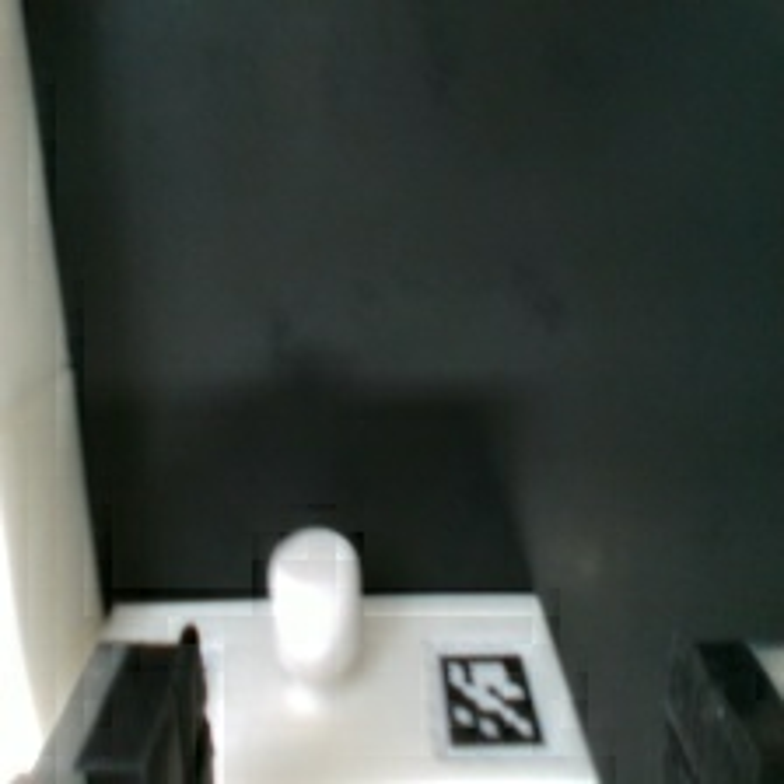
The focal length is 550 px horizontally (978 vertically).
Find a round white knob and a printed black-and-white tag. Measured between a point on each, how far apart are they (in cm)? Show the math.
Round white knob: at (313, 582), depth: about 11.8 cm
Printed black-and-white tag: at (484, 698), depth: about 12.7 cm
Difference across the image: about 4.1 cm
Depth difference = 12.7 - 11.8 = 0.9 cm
Straight-line distance = sqrt(difference across the image^2 + depth difference^2) = sqrt(4.1^2 + 0.9^2) = 4.2 cm
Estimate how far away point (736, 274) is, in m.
0.136
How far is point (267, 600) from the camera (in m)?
0.149
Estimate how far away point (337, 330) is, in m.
0.137
